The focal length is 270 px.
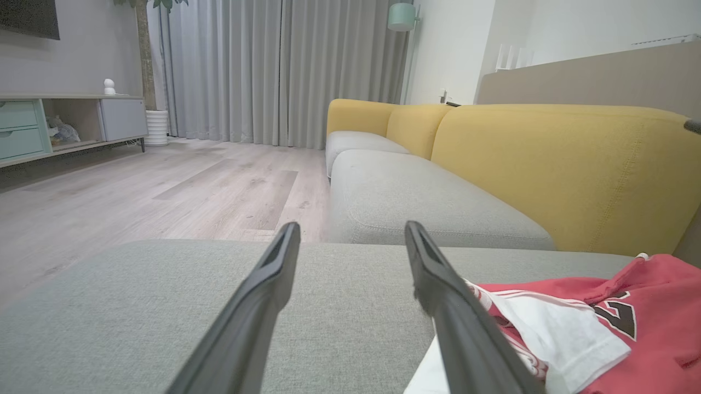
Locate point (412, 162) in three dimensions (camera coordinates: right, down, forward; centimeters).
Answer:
(29.4, -22.3, 127.2)

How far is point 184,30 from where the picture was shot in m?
2.937

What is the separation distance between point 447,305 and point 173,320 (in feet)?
0.891

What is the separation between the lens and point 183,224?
3.950ft

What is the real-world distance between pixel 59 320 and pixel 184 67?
3734mm

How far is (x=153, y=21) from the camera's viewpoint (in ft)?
9.167

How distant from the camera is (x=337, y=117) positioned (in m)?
2.706

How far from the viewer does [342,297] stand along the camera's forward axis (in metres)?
0.295

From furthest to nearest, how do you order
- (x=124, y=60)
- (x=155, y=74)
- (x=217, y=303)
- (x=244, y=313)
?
(x=155, y=74)
(x=124, y=60)
(x=217, y=303)
(x=244, y=313)

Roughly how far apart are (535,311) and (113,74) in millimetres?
3382

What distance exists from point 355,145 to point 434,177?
0.859 meters

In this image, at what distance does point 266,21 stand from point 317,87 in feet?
2.976

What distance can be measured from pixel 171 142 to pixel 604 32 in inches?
143.49

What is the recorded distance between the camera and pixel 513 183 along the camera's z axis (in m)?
0.927

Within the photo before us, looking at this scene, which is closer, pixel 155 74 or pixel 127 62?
pixel 127 62

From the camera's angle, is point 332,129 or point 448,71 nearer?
point 448,71

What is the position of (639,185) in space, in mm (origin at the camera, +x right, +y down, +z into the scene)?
(672, -56, 591)

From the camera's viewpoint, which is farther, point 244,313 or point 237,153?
point 237,153

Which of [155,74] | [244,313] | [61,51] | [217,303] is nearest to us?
[244,313]

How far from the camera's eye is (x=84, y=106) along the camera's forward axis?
1821 millimetres

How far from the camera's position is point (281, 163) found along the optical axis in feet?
8.307

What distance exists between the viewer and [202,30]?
2961 millimetres

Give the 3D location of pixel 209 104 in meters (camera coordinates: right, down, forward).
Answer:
(-1.723, -1.289, 3.220)
